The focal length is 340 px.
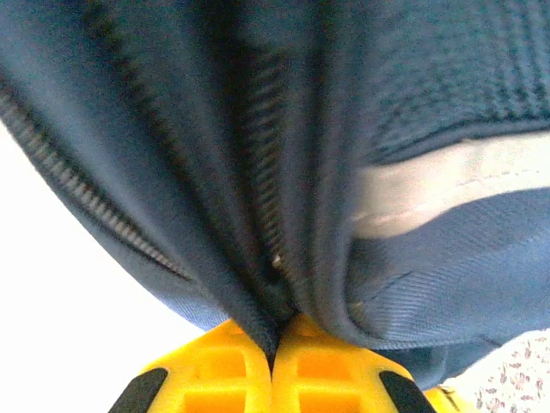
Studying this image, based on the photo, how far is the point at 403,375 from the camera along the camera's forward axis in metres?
0.061

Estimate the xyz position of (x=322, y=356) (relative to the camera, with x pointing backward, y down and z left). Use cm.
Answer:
(-7.1, 3.1, -1.1)

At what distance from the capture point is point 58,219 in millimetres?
114

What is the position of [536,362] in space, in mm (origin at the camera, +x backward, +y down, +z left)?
(-544, 249, -435)

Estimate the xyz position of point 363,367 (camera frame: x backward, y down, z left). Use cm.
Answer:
(-6.4, 3.0, -1.8)

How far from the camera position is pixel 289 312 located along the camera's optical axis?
0.262ft

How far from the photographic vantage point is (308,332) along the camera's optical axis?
7.7cm

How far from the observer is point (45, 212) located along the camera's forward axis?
11.1 cm

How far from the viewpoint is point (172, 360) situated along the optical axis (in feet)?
0.215

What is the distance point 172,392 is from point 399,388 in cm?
3.8

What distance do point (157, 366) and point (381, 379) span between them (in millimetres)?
42

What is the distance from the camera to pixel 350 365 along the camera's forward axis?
0.217ft

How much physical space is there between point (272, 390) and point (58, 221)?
0.097 metres

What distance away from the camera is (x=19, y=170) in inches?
3.97

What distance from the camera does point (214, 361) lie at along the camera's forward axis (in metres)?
0.070
